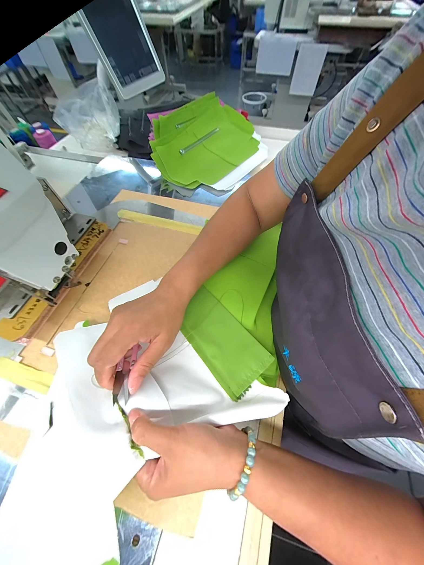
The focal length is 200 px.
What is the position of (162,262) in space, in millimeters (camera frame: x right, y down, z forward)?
(-95, -38, 384)

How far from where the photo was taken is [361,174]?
0.612 feet

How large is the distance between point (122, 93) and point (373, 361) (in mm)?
730

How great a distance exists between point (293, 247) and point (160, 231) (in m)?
0.28

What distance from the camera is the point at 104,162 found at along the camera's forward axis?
0.65m

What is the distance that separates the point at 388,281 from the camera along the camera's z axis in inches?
5.96

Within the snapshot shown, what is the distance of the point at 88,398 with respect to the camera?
0.21 m

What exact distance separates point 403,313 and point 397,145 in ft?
0.44

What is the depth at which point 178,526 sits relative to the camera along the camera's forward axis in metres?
0.21

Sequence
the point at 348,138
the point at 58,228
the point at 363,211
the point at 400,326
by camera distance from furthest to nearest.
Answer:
the point at 58,228
the point at 348,138
the point at 363,211
the point at 400,326

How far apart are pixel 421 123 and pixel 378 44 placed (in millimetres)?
2115

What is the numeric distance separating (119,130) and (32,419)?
30.78 inches

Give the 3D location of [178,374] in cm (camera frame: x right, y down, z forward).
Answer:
(-4.4, 12.0, 26.0)

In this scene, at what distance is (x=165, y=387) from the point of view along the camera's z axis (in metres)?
0.24

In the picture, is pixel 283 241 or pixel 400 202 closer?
pixel 400 202

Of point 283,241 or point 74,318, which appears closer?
point 283,241

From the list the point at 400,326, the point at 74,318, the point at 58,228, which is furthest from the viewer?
the point at 74,318

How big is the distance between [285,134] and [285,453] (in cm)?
84.1

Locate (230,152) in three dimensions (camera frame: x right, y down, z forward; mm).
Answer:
(52, -369, 567)

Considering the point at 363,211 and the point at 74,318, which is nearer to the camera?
the point at 363,211

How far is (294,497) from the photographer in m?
0.17

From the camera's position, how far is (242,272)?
35.5 centimetres

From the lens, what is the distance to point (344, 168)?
0.666 ft
